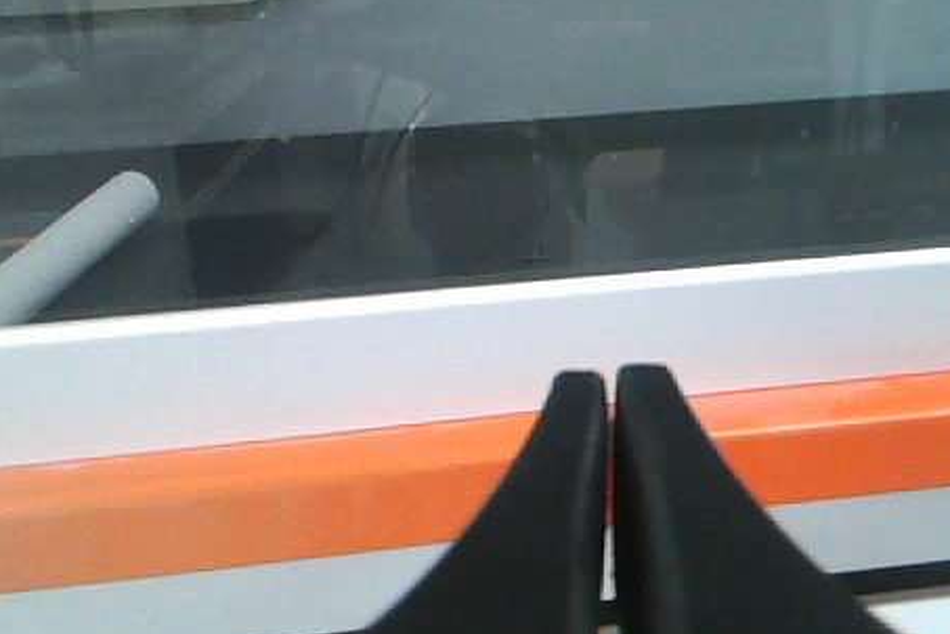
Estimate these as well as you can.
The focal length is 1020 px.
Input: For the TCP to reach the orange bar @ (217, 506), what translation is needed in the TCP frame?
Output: 0.096 meters left / 0.099 meters down / 0.109 meters forward.
